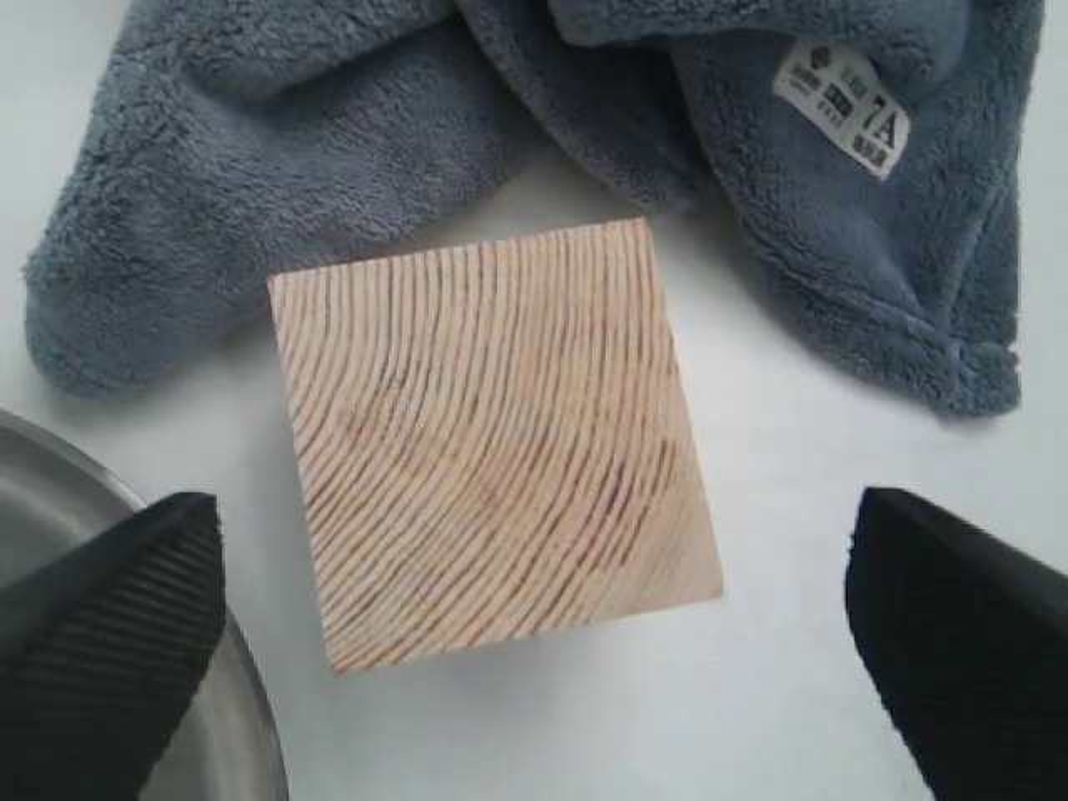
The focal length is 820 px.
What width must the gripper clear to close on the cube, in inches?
About 3.0 inches, judging by the image.

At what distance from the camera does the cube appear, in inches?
Around 6.4 inches.

